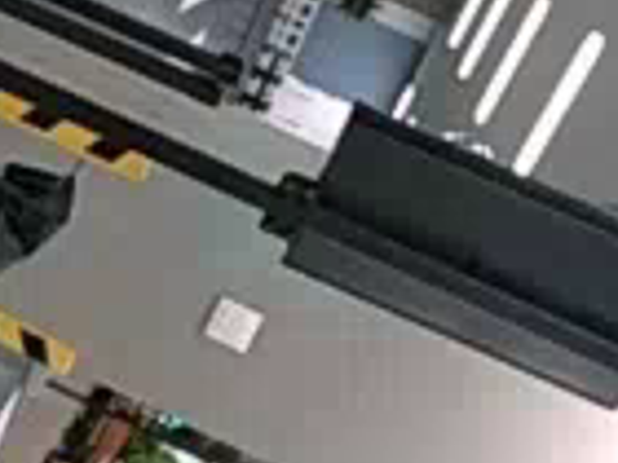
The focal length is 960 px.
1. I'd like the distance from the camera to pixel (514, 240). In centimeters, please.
Estimated at 170.6 cm.
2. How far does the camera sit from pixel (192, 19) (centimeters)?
Roughly 718.2 cm from the viewpoint.
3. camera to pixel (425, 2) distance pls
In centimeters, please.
It's roughly 1144.5 cm from the lens.
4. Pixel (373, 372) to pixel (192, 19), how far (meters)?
Approximately 5.154 m.
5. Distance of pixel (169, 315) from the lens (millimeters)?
Depth: 2528 mm.
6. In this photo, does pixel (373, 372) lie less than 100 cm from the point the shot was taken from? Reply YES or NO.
NO
